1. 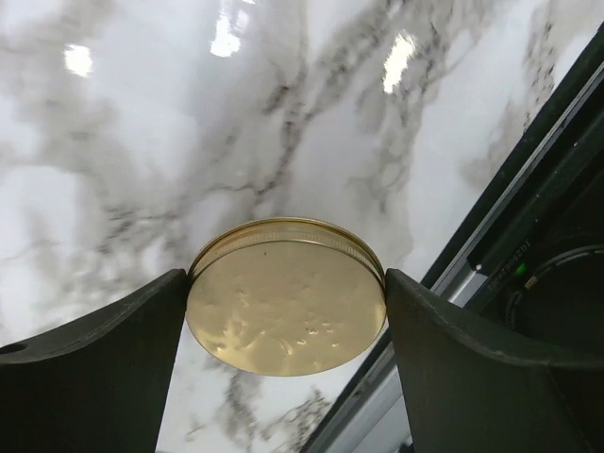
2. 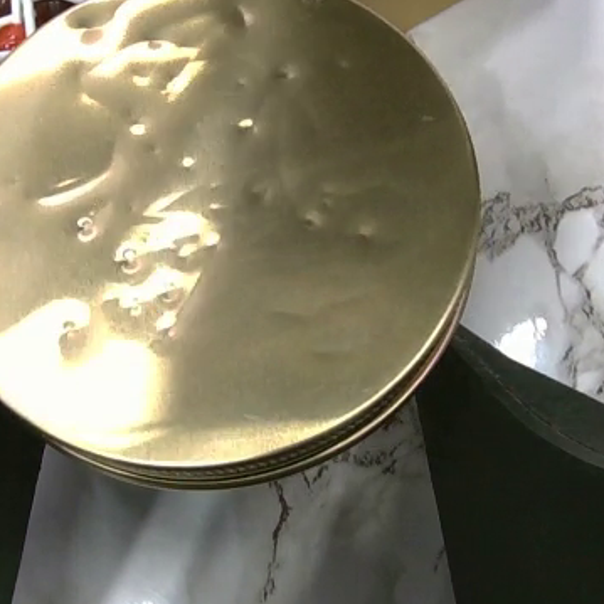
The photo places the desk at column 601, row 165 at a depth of 168 mm.
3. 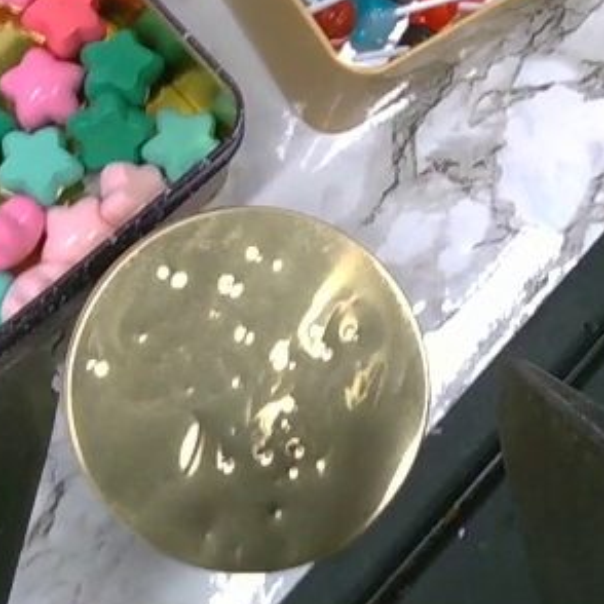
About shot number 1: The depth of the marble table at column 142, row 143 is 157 mm.
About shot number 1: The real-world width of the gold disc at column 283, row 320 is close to 76 mm.
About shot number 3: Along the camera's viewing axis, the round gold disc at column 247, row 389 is 178 mm out.
